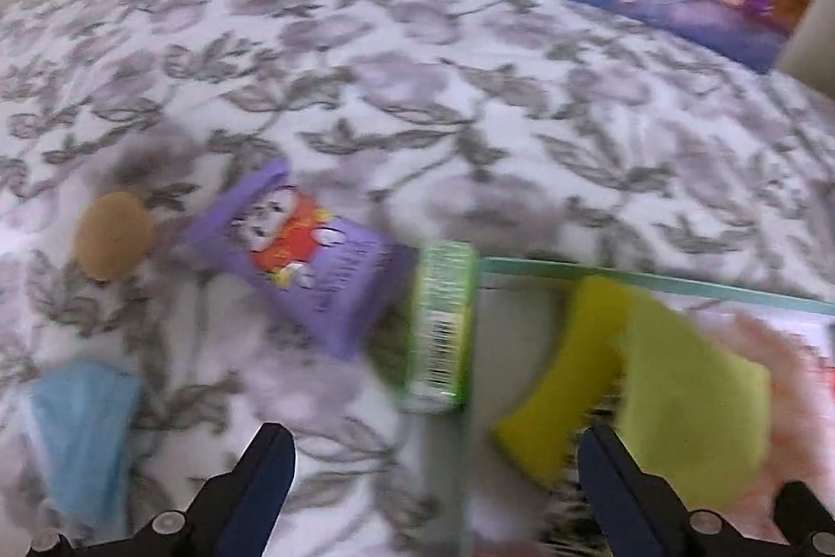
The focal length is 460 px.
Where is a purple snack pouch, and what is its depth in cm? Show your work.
Location: (332, 273)
Endpoints: (266, 298), (329, 212)
Size in pixels = sqrt((329 - 266)^2 + (298 - 212)^2) = 107 px
True size: about 4.9 cm
Depth = focal length * true size / size in pixels = 460 * 4.9 / 107 = 21.1 cm
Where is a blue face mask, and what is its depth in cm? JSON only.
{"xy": [82, 405], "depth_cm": 16.6}
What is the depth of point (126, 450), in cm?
16.9
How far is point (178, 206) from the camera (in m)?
0.228
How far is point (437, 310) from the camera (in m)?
0.174
